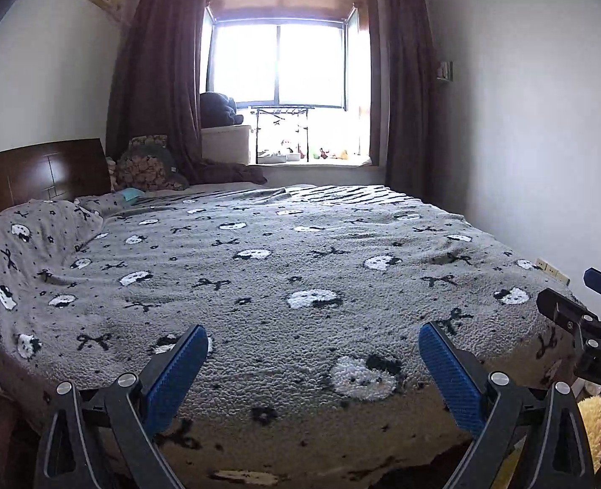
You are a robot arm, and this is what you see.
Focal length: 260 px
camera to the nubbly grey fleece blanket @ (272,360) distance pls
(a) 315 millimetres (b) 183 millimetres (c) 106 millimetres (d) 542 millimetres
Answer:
a
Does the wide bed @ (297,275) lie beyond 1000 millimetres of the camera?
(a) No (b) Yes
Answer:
a
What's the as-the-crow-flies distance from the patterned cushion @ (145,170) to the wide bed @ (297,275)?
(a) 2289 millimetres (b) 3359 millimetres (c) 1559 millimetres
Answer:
c
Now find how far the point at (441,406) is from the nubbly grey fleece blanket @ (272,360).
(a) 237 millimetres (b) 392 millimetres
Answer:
a
